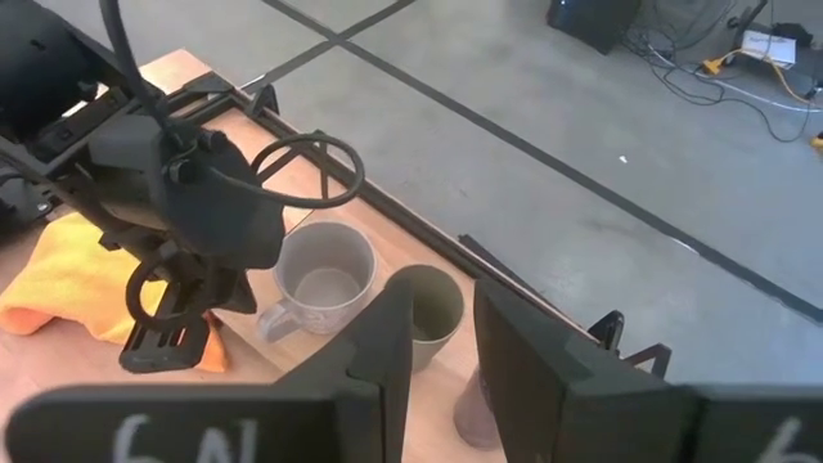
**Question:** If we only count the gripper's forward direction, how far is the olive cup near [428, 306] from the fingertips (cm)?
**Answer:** 25.8 cm

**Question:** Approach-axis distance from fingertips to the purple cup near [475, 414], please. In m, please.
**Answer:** 0.220 m

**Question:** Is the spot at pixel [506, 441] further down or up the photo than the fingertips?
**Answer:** down

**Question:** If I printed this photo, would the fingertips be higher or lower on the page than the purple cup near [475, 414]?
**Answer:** higher

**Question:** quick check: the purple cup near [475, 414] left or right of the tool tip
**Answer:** right

